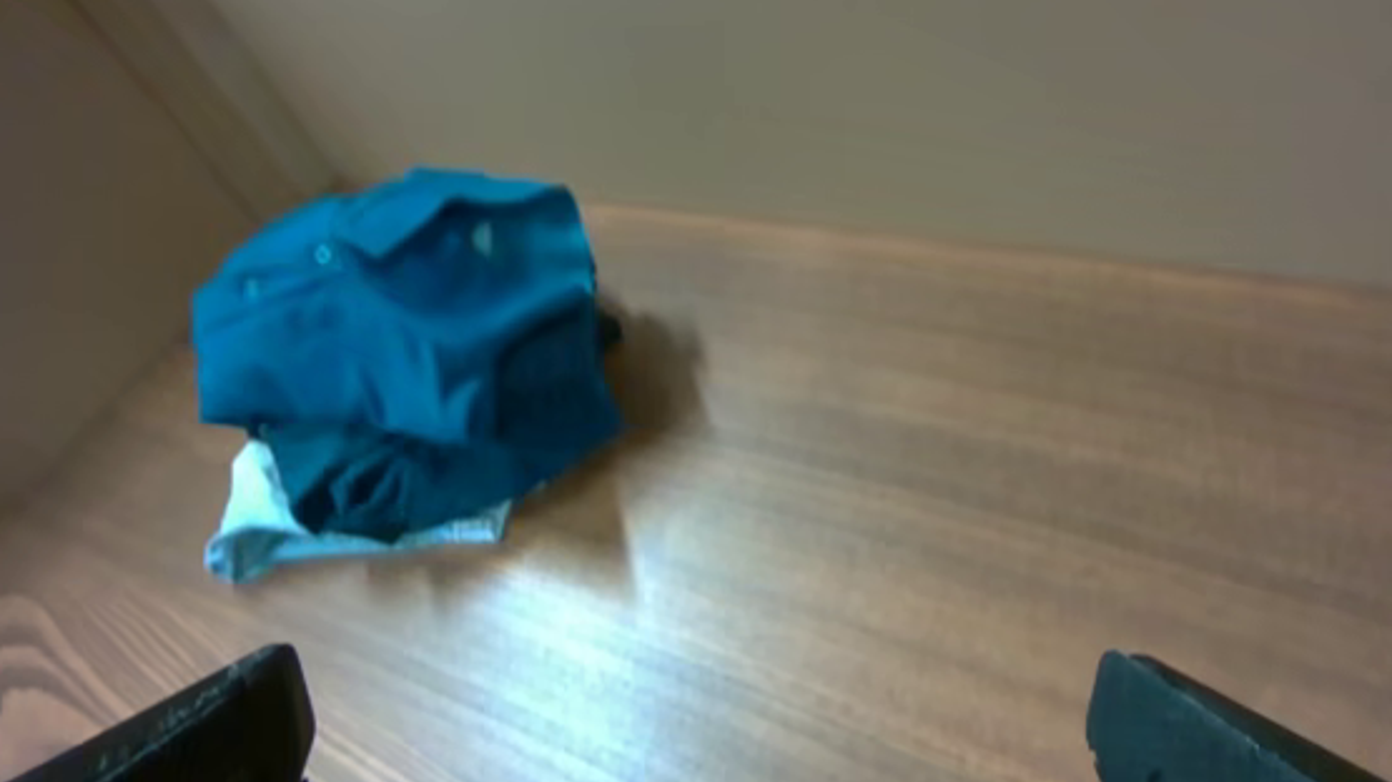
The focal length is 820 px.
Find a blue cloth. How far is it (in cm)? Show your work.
Pixel: (400, 309)
Edge pixels: (199, 381), (595, 318)
Size in pixels = √((595 - 199)² + (381 - 318)²) = 401 px
Actual size ≈ 26.7 cm
Distance = focal length · actual size / size in pixels = 820 · 26.7 / 401 = 54.6 cm
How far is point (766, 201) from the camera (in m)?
0.716
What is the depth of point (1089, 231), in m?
0.590
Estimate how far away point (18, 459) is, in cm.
77.9
